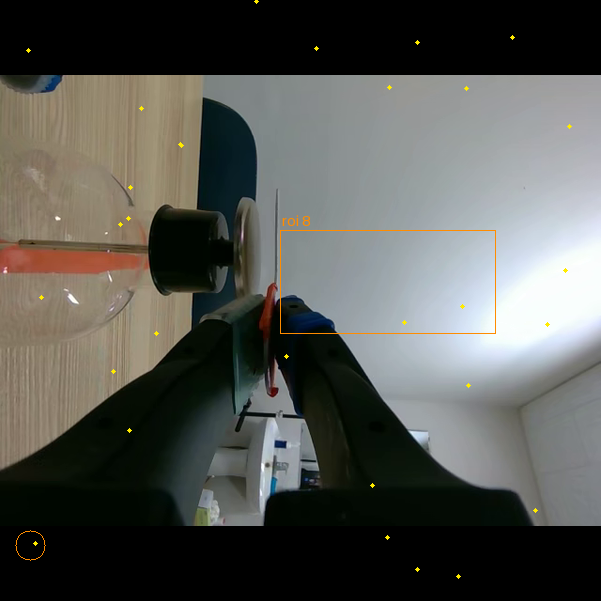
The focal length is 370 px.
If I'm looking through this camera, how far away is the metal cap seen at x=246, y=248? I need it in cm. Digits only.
14.6
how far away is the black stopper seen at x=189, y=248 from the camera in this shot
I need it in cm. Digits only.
14.8
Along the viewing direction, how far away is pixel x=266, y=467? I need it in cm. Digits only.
214.4
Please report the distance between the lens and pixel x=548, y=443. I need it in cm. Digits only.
224.1
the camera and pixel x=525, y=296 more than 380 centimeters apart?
no
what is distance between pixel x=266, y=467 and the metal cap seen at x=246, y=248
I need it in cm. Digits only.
224.9
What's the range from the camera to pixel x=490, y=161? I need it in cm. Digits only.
105.4
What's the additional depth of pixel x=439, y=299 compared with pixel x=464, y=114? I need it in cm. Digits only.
62.9
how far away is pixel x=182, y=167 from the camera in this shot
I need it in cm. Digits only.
48.6
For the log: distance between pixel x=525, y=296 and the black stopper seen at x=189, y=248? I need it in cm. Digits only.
169.4
